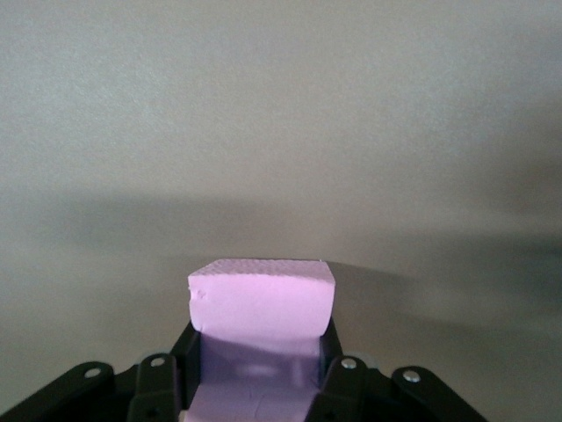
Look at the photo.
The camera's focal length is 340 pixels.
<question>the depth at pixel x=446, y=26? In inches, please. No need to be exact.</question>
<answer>about 7 in</answer>
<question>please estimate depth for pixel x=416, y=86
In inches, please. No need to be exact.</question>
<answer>about 7 in</answer>
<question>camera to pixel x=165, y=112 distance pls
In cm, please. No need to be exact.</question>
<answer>about 19 cm</answer>
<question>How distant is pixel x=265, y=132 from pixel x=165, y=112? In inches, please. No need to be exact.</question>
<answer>about 2 in</answer>
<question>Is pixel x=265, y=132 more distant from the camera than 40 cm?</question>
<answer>no</answer>
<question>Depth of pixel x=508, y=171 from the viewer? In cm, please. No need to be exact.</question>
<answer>about 18 cm</answer>
